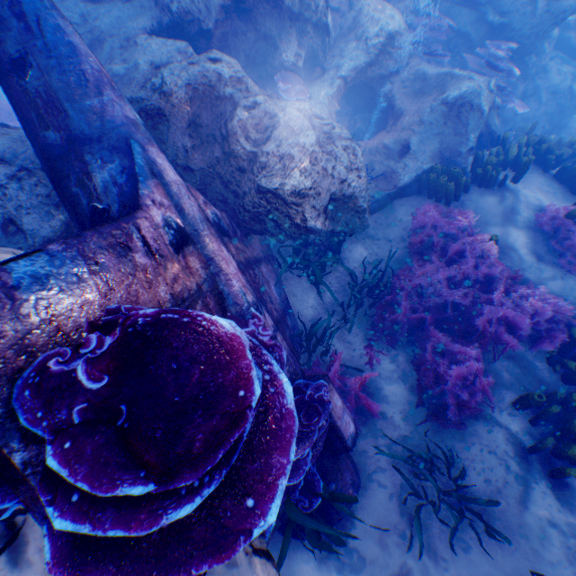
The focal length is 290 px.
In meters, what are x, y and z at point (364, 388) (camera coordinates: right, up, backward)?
(1.35, -1.78, -5.11)

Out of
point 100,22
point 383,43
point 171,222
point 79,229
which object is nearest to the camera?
point 171,222

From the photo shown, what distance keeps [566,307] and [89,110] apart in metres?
7.26

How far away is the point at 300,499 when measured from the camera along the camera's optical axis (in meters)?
3.24

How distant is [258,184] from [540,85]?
12.2 metres

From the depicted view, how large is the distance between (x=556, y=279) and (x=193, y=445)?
6968 millimetres

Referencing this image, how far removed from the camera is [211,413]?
163cm

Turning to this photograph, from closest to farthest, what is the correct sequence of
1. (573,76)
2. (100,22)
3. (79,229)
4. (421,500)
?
(79,229), (421,500), (100,22), (573,76)

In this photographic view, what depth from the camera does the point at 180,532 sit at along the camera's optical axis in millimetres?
1757

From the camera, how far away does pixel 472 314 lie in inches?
201

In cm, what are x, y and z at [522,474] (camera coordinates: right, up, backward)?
(321, -256, -395)

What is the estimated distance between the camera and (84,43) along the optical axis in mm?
3344

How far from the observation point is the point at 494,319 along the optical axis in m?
4.73

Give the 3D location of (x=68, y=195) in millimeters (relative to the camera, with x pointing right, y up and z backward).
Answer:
(-2573, 1083, -3381)

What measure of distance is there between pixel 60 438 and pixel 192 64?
4662 millimetres

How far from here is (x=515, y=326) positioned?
15.2 ft

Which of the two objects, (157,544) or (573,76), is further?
(573,76)

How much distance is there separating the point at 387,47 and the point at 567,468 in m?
8.49

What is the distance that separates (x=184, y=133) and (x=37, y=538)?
464 centimetres

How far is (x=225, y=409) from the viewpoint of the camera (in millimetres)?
1653

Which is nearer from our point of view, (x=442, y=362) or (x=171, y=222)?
(x=171, y=222)

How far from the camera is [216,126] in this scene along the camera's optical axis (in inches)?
166

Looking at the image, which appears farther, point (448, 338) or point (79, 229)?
point (448, 338)
